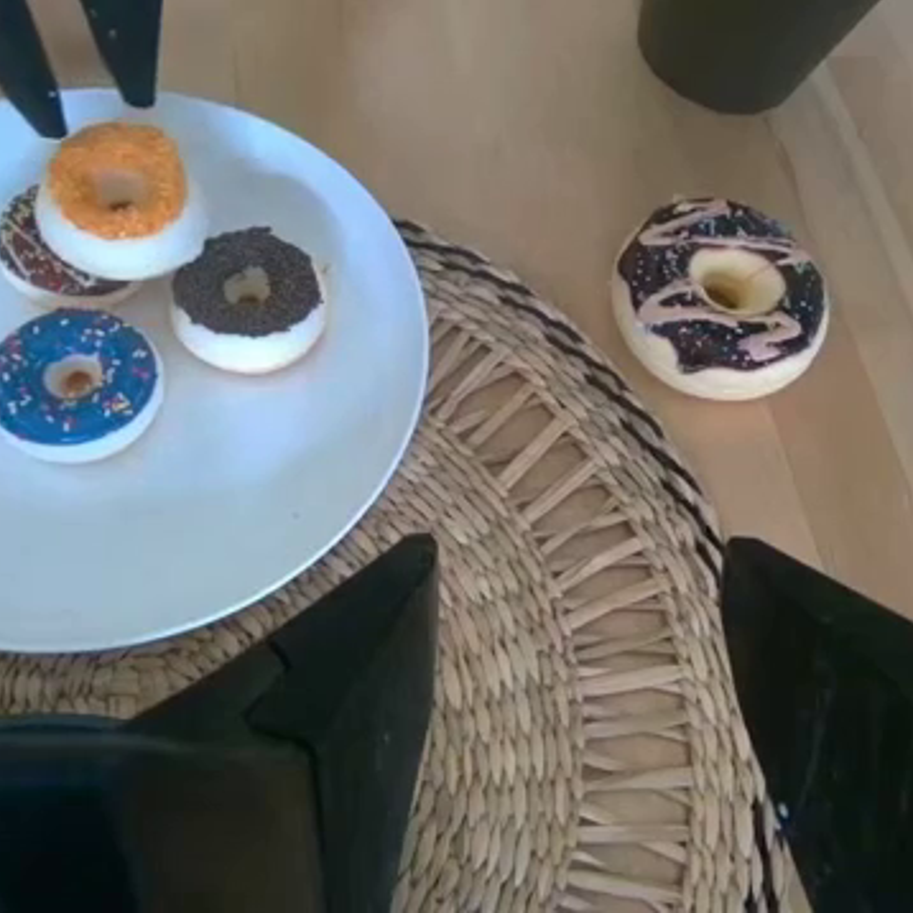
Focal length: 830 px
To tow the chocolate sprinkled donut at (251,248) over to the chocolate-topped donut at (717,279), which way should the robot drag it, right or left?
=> Right.
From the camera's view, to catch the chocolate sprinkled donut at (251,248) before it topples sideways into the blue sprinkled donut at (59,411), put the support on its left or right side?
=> Left.
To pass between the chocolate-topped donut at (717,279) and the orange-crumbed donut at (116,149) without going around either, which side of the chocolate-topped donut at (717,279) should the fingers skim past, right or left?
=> Left.
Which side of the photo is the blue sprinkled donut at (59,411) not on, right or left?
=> Right.
